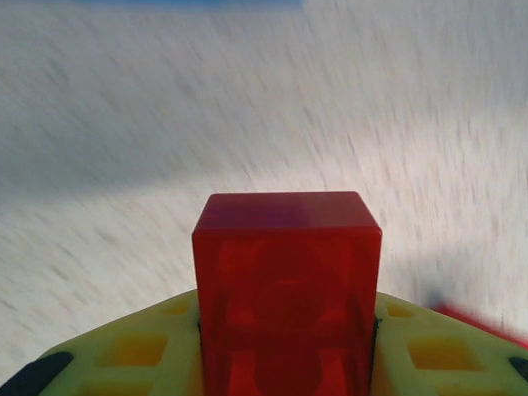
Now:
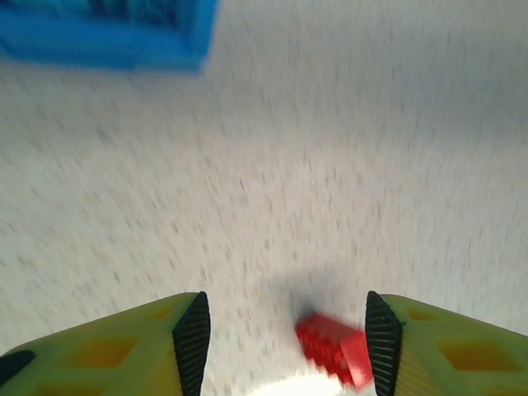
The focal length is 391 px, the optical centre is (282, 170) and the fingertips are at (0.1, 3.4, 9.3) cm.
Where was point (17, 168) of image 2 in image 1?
[91, 129]
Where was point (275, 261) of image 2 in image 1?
[393, 239]
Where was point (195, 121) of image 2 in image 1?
[291, 65]
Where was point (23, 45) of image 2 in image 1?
out of view
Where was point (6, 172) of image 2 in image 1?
[80, 134]
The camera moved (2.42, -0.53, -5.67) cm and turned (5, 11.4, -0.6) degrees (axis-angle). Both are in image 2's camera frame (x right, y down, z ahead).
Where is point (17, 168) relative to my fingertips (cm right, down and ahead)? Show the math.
Match in image 1: (91, 129)
Lens distortion: small
With the camera's turn undone = (91, 129) rotated by (-5, -11.4, 0.6) degrees = (-15, 158)
Disparity in x = -15 - 17 = -32 px
Pixels from centre = -15 - 282 = -297 px
Depth = (focal length · move right - pixels from centre · move ahead) / disparity = (391 · 2.42 - (-297) · (-5.67)) / (-32) = (946.22 - 1683.99) / (-32) = -737.77 / (-32) = 23.1 cm
Right of the camera ≈ -15.9 cm
Down from the camera ≈ -0.1 cm
Offset = (right, down, depth) - fingertips = (-15.9, -0.1, 23.1) - (0.1, 3.4, 9.3) = (-16.0, -3.5, 13.8) cm
Would the fingertips close on that exact spot? no
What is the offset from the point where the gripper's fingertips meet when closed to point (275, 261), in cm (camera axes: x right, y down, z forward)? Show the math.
Match in image 1: (393, 239)
Lens distortion: small
With the camera's turn undone = (393, 239) rotated by (-5, -11.4, 0.6) degrees = (313, 273)
Disparity in x = 313 - 275 = 38 px
Pixels from centre = 313 - 282 = 31 px
Depth = (focal length · move right - pixels from centre · move ahead) / disparity = (391 · 2.42 - 31 · (-5.67)) / 38 = (946.22 - (-175.77)) / 38 = 1121.99 / 38 = 29.5 cm
Right of the camera = (x - centre x) · depth / focal length = (275 - 282) · 29.5 / 391 = -0.5 cm
Down from the camera = (y - centre y) · depth / focal length = (261 - 170) · 29.5 / 391 = 6.9 cm
Offset = (right, down, depth) - fingertips = (-0.5, 6.9, 29.5) - (0.1, 3.4, 9.3) = (-0.6, 3.5, 20.2) cm
Would the fingertips close on that exact spot? no
